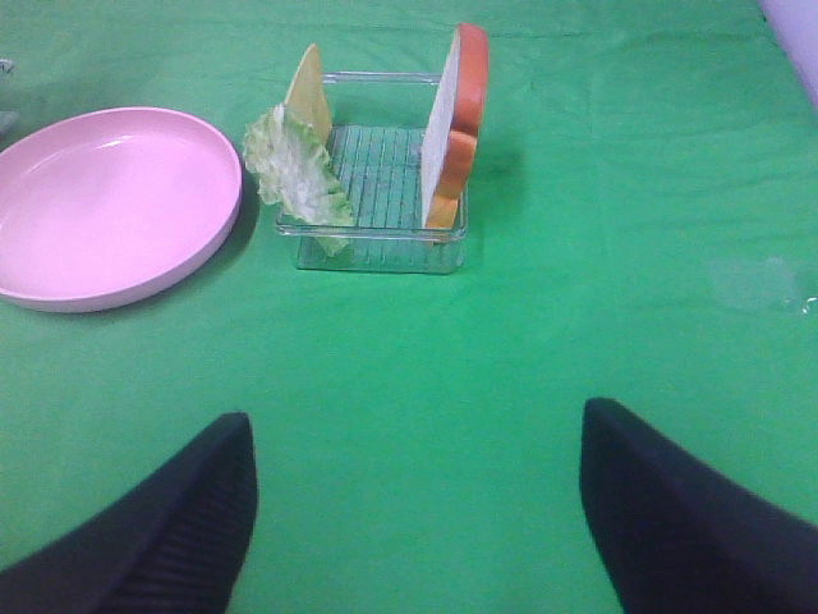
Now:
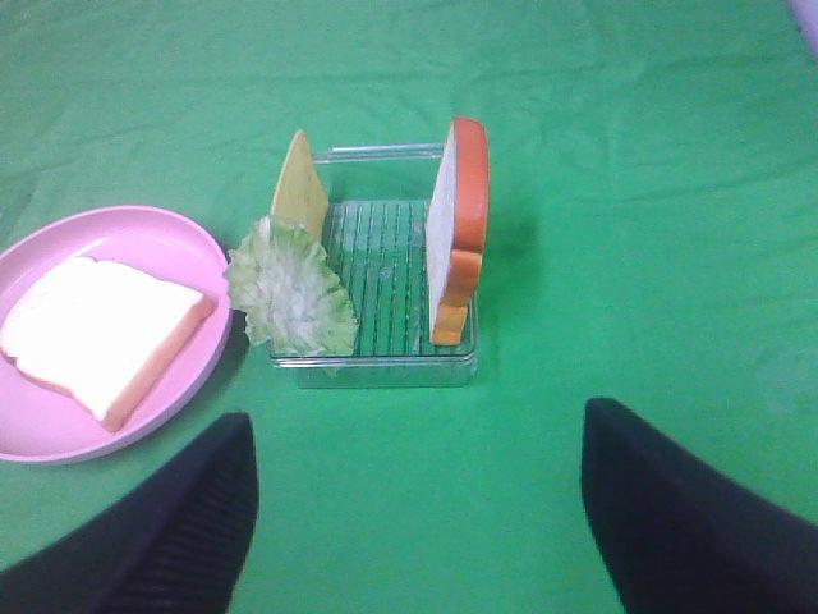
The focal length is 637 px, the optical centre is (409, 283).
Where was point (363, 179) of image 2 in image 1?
[365, 108]
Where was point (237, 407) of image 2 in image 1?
[240, 282]
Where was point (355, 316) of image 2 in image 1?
[353, 215]
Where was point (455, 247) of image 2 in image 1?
[453, 127]
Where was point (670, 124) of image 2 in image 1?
[645, 83]
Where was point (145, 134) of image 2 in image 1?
[160, 61]
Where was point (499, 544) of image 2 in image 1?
[475, 395]
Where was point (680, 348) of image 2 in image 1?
[645, 254]
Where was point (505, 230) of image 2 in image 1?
[493, 156]
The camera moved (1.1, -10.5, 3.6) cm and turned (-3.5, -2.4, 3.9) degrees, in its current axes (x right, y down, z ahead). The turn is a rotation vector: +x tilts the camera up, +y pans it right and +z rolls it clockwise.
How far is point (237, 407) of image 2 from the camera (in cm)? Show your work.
Same point in image 1: (240, 282)
Lens distortion: small
Without the rotation = (240, 282) rotated by (3.5, 2.4, -3.9) degrees = (267, 254)
Parallax in y = 254 − 407 = -153 px
Pixels from centre = 254 − 283 = -29 px
Depth = (focal length × move down − pixels from centre × move ahead) ÷ parallax = (637 × (-10.5) − (-29) × 3.6) ÷ (-153) = (-6688.5 − (-104.4)) ÷ (-153) = -6584.1 ÷ (-153) = 43.0 cm
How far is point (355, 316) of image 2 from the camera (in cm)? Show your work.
Same point in image 1: (353, 215)
Lens distortion: small
Without the rotation = (353, 215) rotated by (3.5, 2.4, -3.9) degrees = (374, 179)
Parallax in y = 179 − 316 = -137 px
Pixels from centre = 179 − 283 = -104 px
Depth = (focal length × move down − pixels from centre × move ahead) ÷ parallax = (637 × (-10.5) − (-104) × 3.6) ÷ (-137) = (-6688.5 − (-374.4)) ÷ (-137) = -6314.1 ÷ (-137) = 46.1 cm
